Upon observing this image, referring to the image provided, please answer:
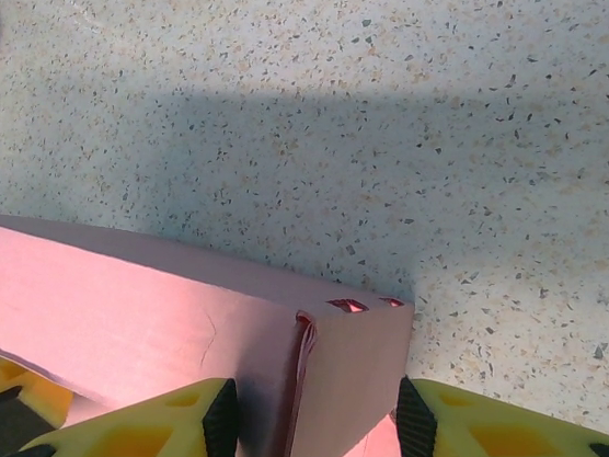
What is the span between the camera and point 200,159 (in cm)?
23.9

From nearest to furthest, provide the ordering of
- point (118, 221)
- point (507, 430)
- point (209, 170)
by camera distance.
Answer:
point (507, 430) → point (209, 170) → point (118, 221)

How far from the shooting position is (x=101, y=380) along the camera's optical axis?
109mm

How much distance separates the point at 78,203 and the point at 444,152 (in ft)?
0.78

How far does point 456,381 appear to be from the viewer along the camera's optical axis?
160 mm

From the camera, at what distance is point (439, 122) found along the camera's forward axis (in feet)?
0.58

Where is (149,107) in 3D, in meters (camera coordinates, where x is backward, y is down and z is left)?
(-0.265, -0.074, 0.095)

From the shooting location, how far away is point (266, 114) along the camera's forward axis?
0.22 m

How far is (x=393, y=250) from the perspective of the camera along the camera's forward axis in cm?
17.9

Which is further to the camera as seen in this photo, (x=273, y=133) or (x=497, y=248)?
(x=273, y=133)

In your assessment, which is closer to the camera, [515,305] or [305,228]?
[515,305]

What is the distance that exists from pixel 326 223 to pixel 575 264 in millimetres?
99

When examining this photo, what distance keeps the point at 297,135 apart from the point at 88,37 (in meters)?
0.20

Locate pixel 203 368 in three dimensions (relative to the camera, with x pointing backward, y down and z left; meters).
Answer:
(-0.096, 0.032, 0.023)

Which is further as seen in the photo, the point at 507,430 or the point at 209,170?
the point at 209,170

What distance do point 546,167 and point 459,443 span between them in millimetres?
127

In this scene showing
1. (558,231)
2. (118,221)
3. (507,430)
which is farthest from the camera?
(118,221)

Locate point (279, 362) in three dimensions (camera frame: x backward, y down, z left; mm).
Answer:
(-86, 27, 5)

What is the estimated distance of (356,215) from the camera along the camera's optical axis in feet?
0.62

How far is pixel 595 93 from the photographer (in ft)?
0.50

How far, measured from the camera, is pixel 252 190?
0.22 m

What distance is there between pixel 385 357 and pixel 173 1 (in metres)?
0.25

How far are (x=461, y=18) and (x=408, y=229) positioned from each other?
0.09 meters
